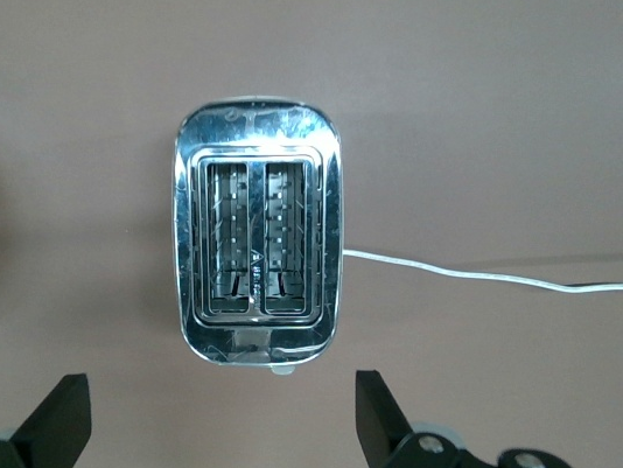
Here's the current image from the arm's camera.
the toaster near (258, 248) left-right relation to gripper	right
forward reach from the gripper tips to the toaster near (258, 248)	25 centimeters
